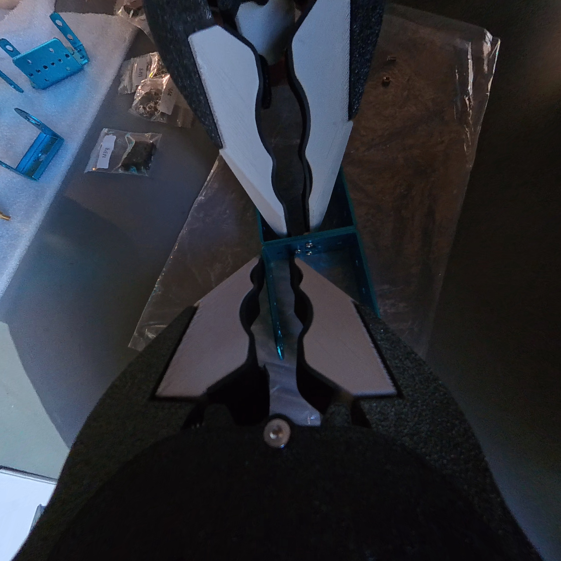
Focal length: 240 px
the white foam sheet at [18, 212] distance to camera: 7.5 in
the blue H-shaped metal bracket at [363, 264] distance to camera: 5.1 in
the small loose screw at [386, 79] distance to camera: 7.2 in
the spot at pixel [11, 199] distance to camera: 7.6 in
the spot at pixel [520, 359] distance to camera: 5.1 in
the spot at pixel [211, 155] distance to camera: 7.3 in
